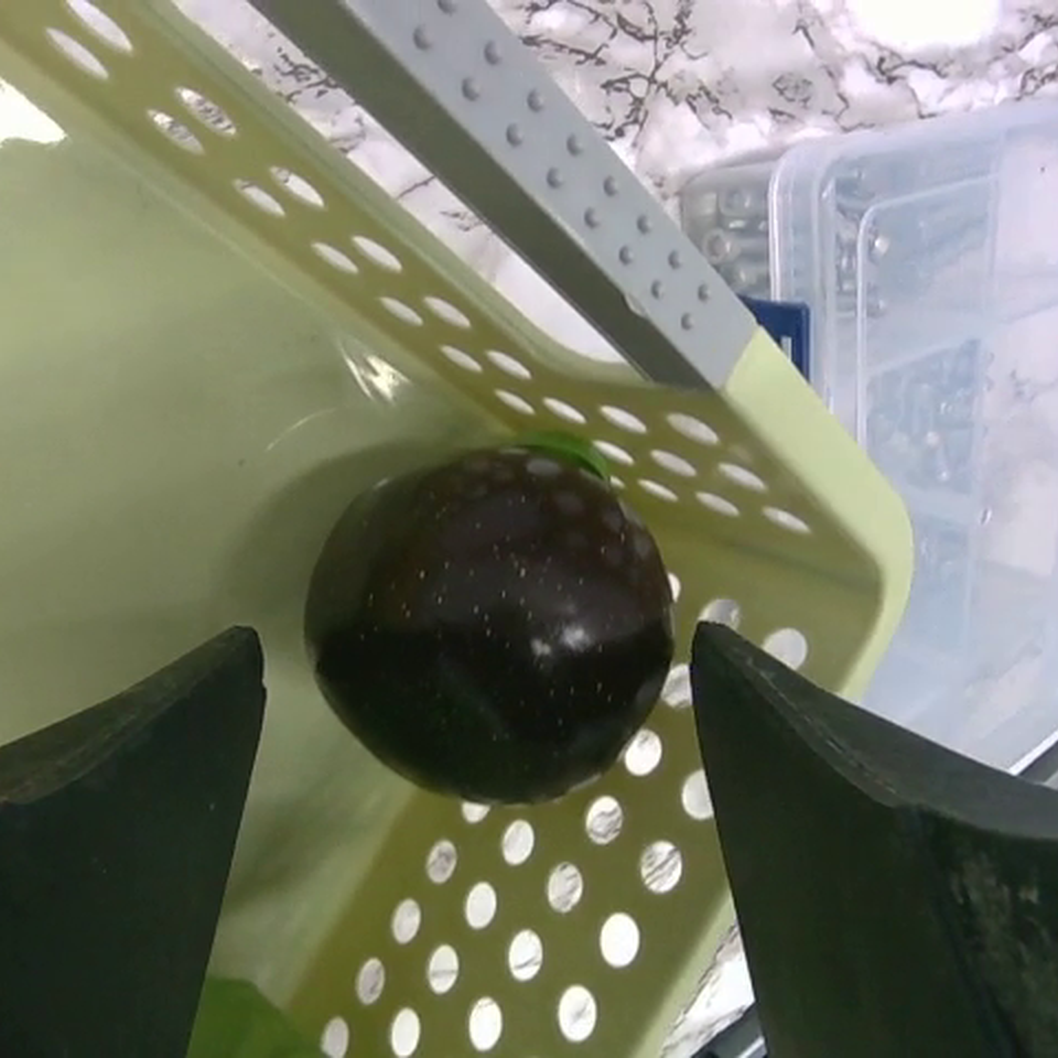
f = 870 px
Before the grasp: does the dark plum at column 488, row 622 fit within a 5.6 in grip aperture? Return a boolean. true
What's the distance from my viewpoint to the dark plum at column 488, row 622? roughly 5.3 in
